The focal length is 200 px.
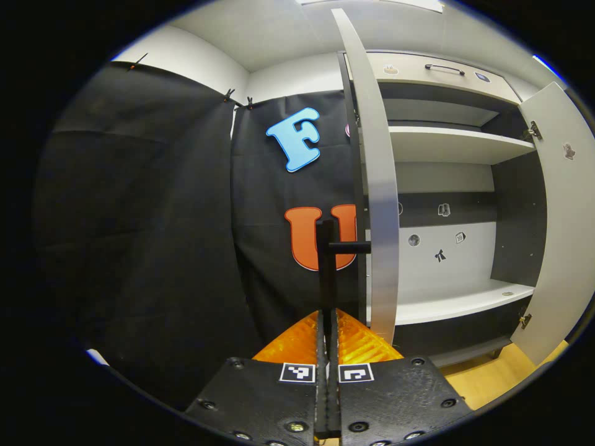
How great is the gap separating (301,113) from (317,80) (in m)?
0.32

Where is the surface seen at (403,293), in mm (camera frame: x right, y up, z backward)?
(305, -240, -491)

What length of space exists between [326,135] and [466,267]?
0.76m

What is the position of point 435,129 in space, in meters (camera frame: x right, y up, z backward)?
(0.237, 0.196, -0.255)

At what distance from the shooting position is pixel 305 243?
77.5cm

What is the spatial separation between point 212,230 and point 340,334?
791mm

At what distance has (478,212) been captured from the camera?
1.352ft

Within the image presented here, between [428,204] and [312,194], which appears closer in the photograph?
[428,204]

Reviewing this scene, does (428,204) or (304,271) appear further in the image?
(304,271)

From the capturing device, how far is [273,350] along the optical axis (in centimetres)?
8.2

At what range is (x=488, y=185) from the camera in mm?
392

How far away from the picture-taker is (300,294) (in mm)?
811

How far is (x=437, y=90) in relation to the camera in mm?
256

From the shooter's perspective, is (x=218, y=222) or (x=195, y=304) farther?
(x=218, y=222)

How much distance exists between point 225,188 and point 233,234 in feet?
0.77

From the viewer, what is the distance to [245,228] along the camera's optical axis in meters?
0.85

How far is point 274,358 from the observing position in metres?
0.07
